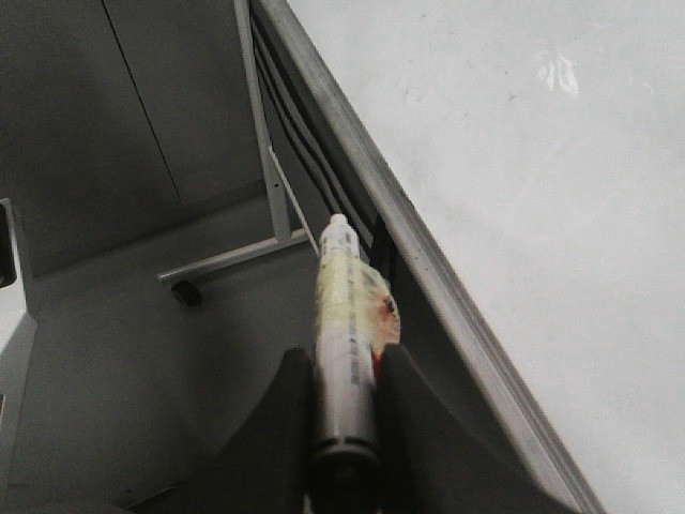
What's the distance between the marker @ (345, 311) and the wheel @ (187, 292)? (in m)
Answer: 1.201 metres.
Need the closer of the marker @ (345, 311) and the spot at (178, 282) to the camera.
Answer: The marker @ (345, 311).
What's the depth of the spot at (573, 320) in this frame? (in m)
Answer: 0.226 metres.
I'd like the distance from the camera to the wheel @ (187, 292). (in m)
Answer: 1.258 metres.
0.53 metres — is the spot at (84, 446) closer than that to the camera? (yes/no)
Answer: No.
Please compare the spot at (527, 326) and the spot at (267, 284) and say which is nearer to the camera.
Answer: The spot at (527, 326).
What distance separates the spot at (230, 328) from the camera? (in m)
Answer: 1.233 metres.
